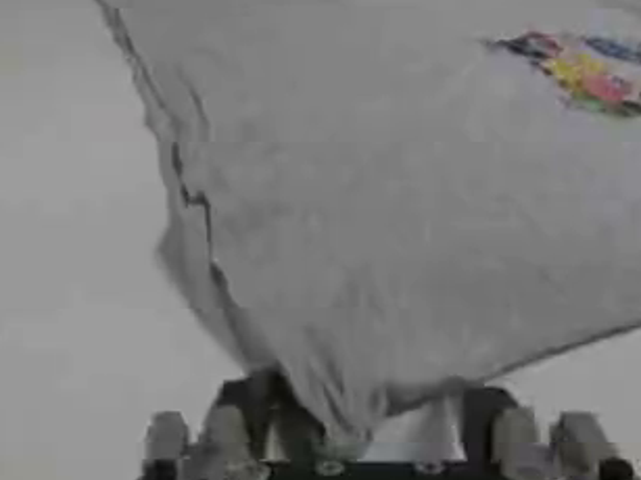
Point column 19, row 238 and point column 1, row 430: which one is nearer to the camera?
point column 1, row 430
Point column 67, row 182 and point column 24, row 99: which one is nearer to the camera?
point column 67, row 182
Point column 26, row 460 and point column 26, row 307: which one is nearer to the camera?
point column 26, row 460
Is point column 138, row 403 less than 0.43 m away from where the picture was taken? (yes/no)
yes
